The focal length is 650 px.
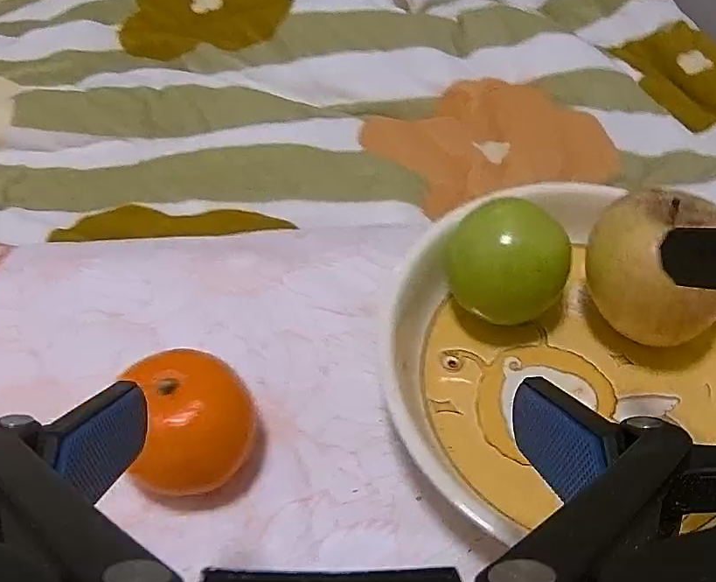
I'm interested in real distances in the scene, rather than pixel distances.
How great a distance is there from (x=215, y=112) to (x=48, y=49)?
1.086ft

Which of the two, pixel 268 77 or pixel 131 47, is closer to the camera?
pixel 268 77

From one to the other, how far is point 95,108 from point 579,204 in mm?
612

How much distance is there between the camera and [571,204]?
12.45 inches

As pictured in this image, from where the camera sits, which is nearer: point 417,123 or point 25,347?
point 25,347

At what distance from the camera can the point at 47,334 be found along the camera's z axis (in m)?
0.296

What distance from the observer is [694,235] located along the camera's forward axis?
18.5 cm

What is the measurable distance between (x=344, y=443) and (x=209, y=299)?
0.101m

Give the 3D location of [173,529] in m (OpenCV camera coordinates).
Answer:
(-0.070, 0.094, 0.235)

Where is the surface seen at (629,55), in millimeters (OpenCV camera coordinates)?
(399, -334, 848)

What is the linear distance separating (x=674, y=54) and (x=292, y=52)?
0.534m

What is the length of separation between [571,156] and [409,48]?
247 mm

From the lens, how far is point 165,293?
0.315 meters

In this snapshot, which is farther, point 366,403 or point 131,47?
point 131,47

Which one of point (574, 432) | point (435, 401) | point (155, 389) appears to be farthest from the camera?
point (435, 401)

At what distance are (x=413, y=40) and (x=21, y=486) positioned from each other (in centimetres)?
77.5

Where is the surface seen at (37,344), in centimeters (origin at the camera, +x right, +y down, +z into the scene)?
(-15.6, 2.8, 29.2)

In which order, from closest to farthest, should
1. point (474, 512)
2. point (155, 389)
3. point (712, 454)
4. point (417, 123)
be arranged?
point (712, 454), point (474, 512), point (155, 389), point (417, 123)

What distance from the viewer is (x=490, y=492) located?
0.790 ft

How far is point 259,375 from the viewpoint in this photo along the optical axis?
28.4 cm

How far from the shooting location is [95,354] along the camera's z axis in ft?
0.948

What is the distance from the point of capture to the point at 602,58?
758mm

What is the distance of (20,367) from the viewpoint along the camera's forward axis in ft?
0.928
